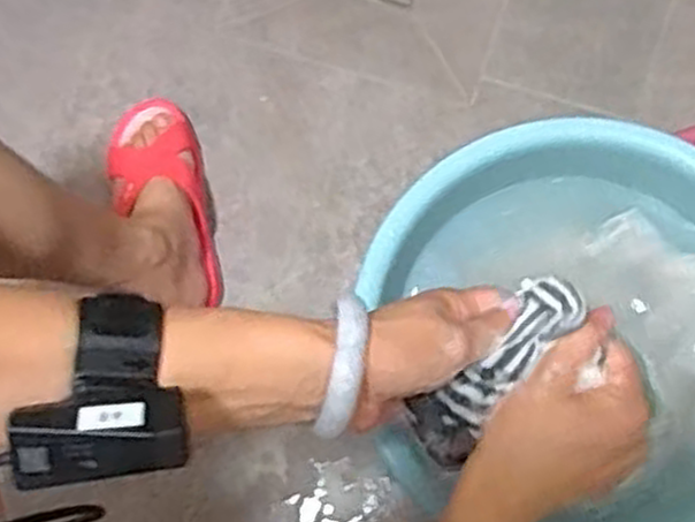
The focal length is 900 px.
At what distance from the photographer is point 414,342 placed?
43.3 centimetres

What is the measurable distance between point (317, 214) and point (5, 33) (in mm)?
412

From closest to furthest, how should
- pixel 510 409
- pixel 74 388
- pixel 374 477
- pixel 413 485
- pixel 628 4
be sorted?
pixel 74 388 → pixel 510 409 → pixel 413 485 → pixel 374 477 → pixel 628 4

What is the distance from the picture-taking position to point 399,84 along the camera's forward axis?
0.99 m

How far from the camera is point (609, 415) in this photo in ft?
1.43

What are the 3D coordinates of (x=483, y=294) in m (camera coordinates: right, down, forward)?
(0.075, 0.018, 0.490)

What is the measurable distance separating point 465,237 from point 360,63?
0.42 meters

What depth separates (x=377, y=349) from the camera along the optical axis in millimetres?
430

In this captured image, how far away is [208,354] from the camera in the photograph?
16.25 inches

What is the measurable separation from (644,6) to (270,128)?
1.429 ft

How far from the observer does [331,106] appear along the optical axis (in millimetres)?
993

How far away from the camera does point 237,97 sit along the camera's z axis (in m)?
1.00

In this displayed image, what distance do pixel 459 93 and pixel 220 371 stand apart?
0.64 m

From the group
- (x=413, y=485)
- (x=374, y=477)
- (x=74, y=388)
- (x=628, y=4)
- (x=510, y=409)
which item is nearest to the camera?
(x=74, y=388)

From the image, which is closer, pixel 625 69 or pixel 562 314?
pixel 562 314

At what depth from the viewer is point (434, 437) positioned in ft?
1.53

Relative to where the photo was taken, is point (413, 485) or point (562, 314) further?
point (413, 485)

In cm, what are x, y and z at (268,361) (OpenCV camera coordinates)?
(-3.6, 4.7, 41.9)

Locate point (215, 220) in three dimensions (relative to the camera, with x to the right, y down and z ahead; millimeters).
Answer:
(-139, -43, 962)

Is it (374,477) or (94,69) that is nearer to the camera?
(374,477)

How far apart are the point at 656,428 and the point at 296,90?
576mm

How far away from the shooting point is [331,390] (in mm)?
416

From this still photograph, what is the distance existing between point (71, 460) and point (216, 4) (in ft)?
2.51
